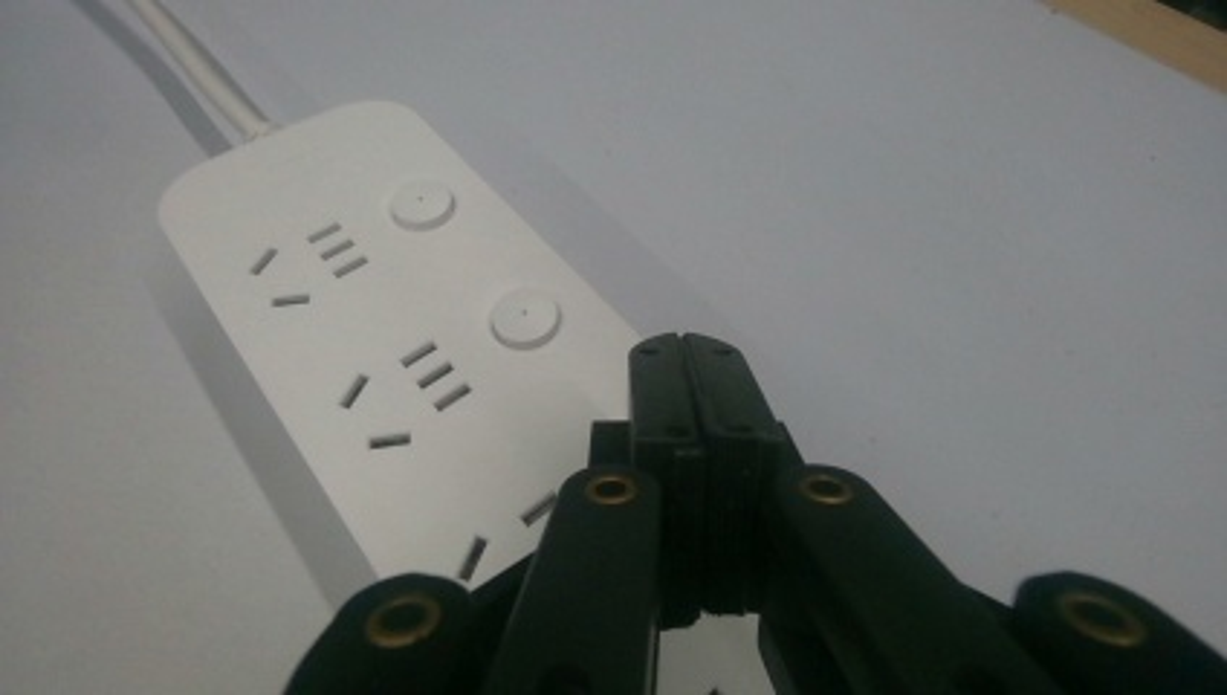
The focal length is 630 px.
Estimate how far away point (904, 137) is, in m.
0.224
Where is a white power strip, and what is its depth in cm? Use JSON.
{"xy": [406, 348], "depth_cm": 13.0}
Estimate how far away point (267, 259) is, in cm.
14.1
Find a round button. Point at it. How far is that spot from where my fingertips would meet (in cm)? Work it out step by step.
Where the fingertips would meet: pixel (662, 384), depth ~ 11.2 cm
Round button: pixel (525, 317), depth ~ 13.4 cm
Forward = object depth - fingertip depth = 13.4 - 11.2 = 2.2 cm
Right of the fingertips ~ -2.7 cm
Down from the fingertips ~ -1.3 cm
Straight-line distance = sqrt(forward**2 + right**2 + down**2) = sqrt(2.2**2 + (-2.7)**2 + (-1.3)**2) = 3.7 cm
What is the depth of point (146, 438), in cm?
14.9
